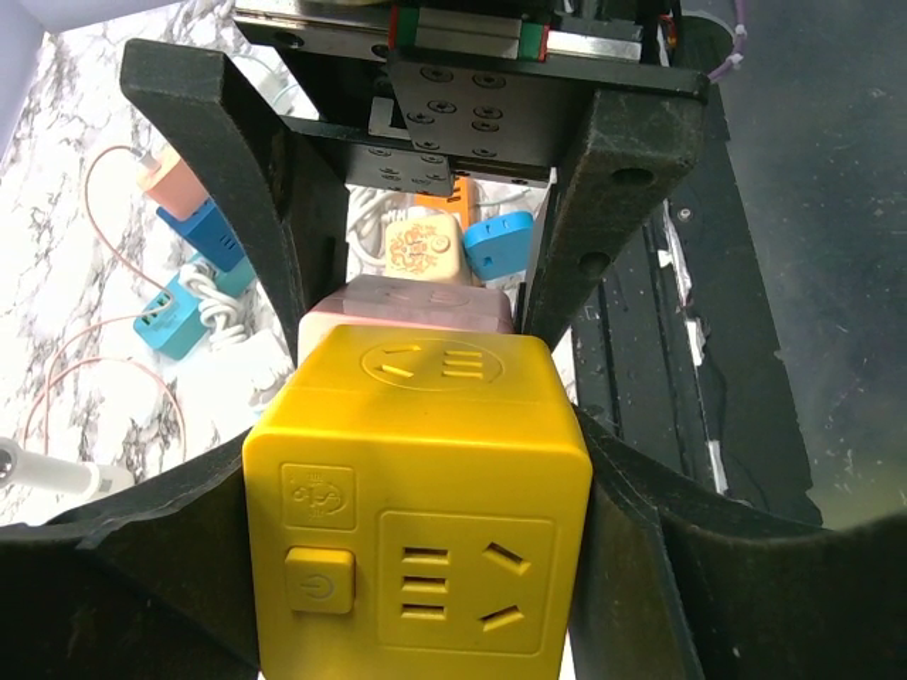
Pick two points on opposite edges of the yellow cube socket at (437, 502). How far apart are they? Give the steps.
True span ≈ 5.7 cm
Endpoints: (247, 502), (586, 502)
Apparent span = 586 - 247 = 339 px
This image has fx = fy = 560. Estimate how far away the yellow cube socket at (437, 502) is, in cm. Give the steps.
Depth = focal length × true span / apparent span = 560 × 5.7 / 339 = 9.4 cm
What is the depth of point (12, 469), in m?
0.367
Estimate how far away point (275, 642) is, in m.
0.102
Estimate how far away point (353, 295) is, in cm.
17.4
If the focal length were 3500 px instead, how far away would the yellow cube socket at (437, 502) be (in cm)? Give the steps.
Depth = focal length × true span / apparent span = 3500 × 5.7 / 339 = 58.8 cm
